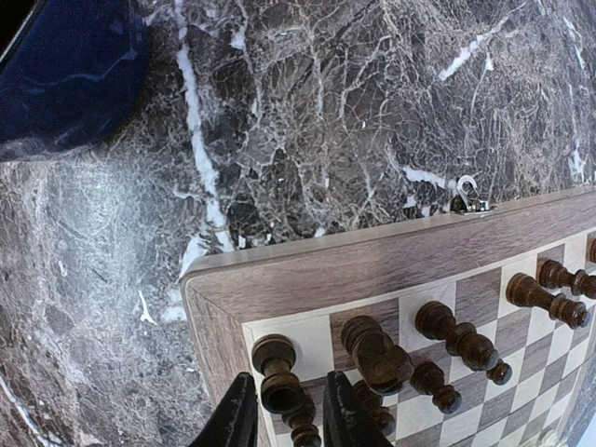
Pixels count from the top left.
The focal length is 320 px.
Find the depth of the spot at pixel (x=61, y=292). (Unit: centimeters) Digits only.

12.6

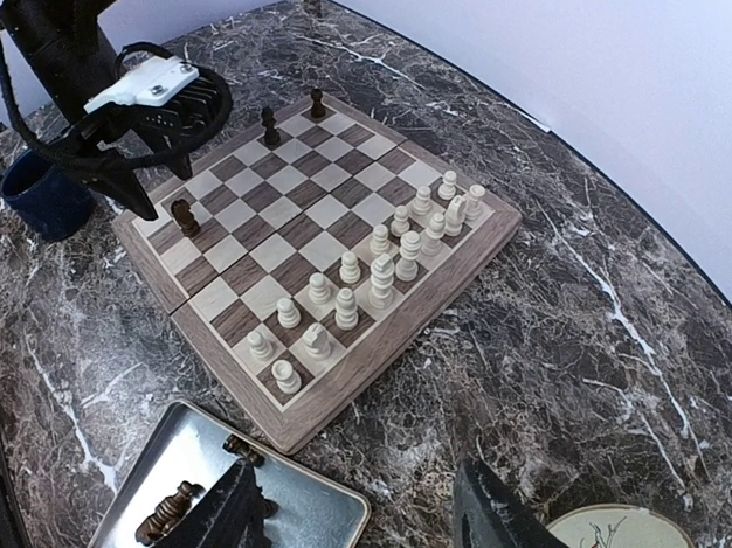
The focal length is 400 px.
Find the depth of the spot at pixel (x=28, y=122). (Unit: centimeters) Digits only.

50.8

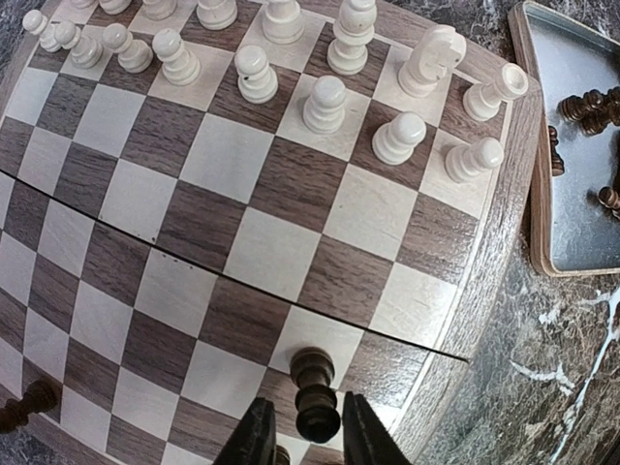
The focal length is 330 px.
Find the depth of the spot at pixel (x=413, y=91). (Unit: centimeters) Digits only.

12.3

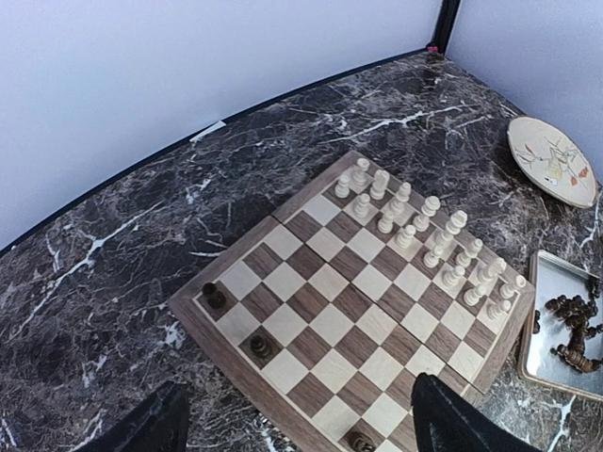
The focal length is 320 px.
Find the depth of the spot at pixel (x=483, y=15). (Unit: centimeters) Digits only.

51.8

